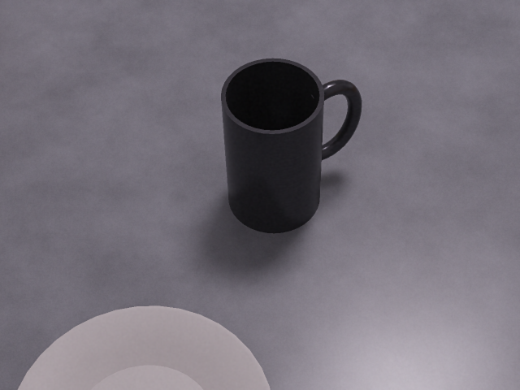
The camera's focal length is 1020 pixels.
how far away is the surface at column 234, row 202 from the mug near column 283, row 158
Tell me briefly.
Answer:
Around 75 millimetres, point to point.
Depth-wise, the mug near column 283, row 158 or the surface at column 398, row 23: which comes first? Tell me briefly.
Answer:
The closer one is the mug near column 283, row 158.
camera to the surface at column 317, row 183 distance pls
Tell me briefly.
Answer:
The camera is 696 millimetres from the surface at column 317, row 183.
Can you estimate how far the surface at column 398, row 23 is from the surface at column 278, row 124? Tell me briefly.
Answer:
It comes to 184 millimetres.
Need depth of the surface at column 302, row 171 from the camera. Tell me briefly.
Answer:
Its depth is about 666 millimetres.
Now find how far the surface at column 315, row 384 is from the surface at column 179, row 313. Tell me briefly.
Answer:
Approximately 97 millimetres.
